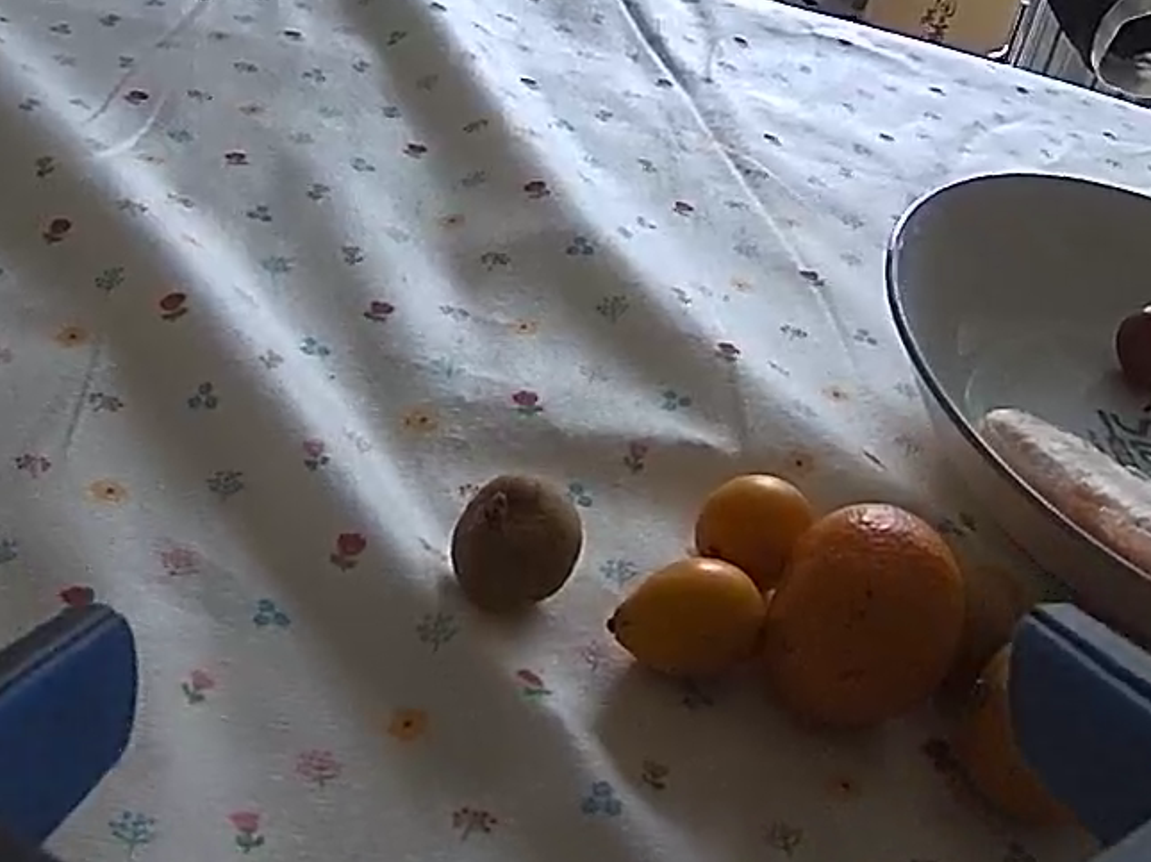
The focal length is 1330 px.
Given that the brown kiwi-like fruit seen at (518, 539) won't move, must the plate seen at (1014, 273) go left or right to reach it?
left
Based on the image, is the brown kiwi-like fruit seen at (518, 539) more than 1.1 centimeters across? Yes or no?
yes
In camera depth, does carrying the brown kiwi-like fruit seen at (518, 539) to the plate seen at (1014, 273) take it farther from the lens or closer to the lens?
farther
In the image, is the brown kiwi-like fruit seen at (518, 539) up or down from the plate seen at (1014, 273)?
down
